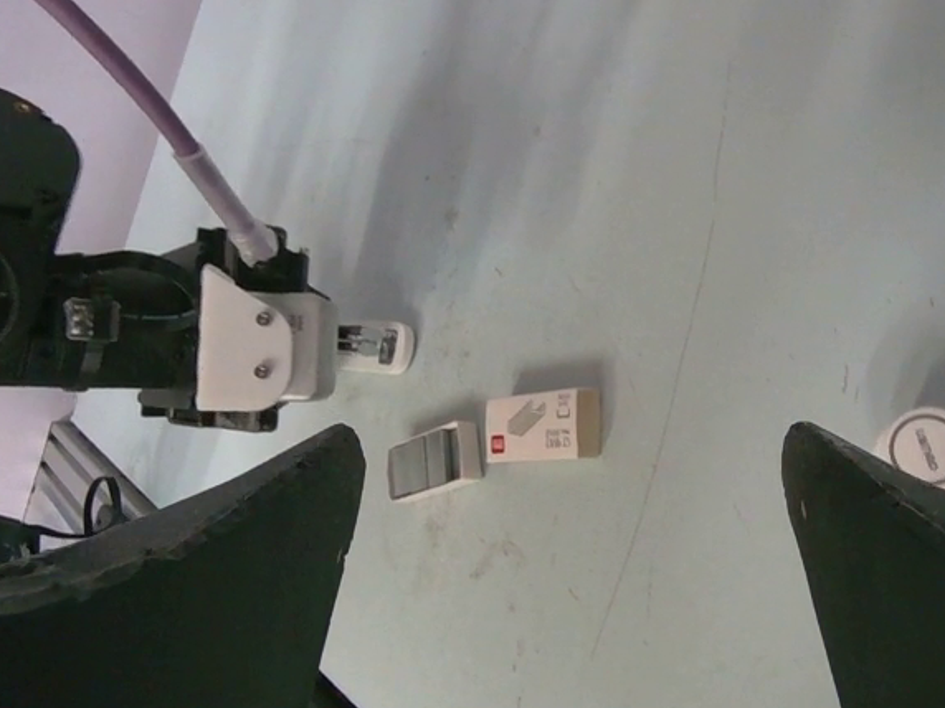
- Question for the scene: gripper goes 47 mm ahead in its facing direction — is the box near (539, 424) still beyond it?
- yes
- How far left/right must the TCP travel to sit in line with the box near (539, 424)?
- The off-center distance of the box near (539, 424) from the gripper centerline is 14 mm left.
